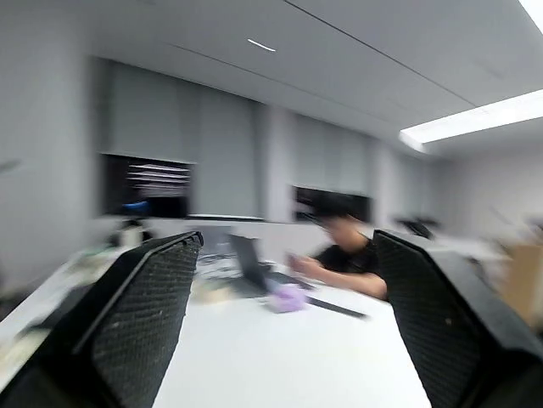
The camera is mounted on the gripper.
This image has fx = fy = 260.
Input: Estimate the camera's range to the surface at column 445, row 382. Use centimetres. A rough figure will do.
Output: 6 centimetres
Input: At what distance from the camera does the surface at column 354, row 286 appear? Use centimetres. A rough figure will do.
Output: 108 centimetres
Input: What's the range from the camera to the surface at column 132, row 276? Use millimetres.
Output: 61 millimetres
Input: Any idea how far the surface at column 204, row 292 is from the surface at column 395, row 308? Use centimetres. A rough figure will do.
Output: 86 centimetres
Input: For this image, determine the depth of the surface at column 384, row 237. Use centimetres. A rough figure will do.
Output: 9 centimetres
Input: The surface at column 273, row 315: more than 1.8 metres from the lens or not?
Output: no
